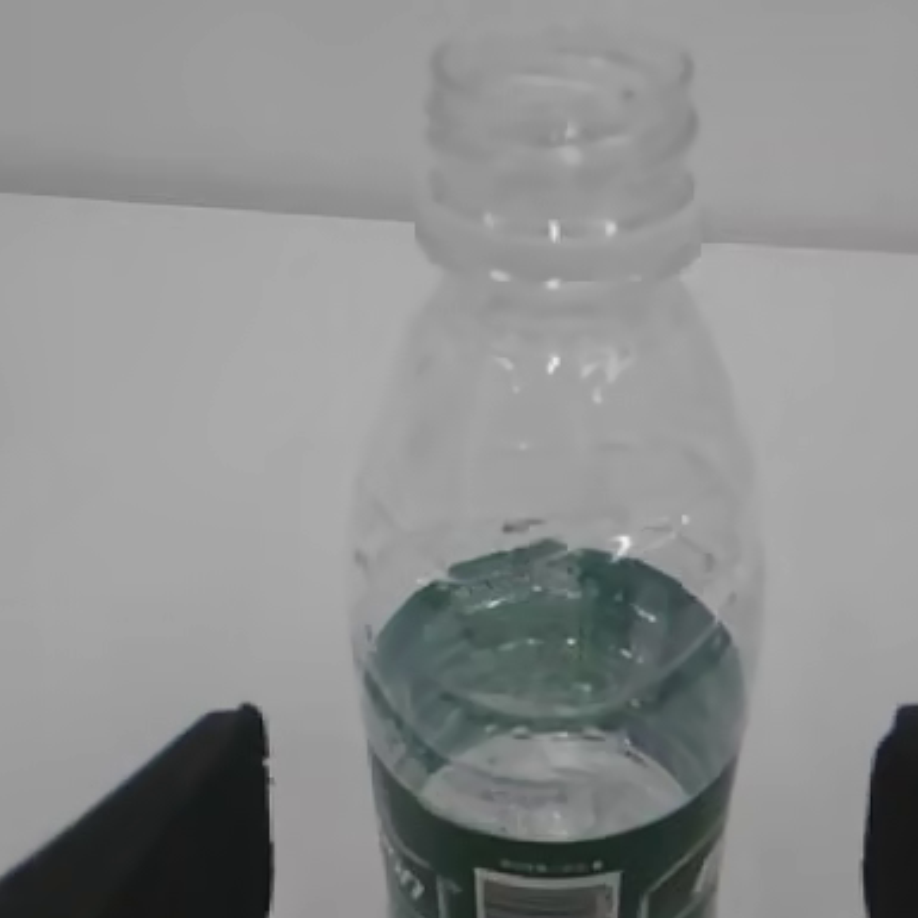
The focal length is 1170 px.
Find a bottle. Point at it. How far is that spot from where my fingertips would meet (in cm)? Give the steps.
Where the fingertips would meet: pixel (561, 752), depth ≈ 12.1 cm
Bottle: pixel (559, 585), depth ≈ 14.9 cm
Forward = object depth - fingertip depth = 14.9 - 12.1 = 2.8 cm
Right of the fingertips ≈ -0.1 cm
Down from the fingertips ≈ -1.5 cm
Total distance = sqrt(forward^2 + right^2 + down^2) = sqrt(2.8^2 + (-0.1)^2 + (-1.5)^2) = 3.2 cm
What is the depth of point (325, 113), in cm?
49.2
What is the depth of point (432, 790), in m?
0.165
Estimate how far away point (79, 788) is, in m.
0.266
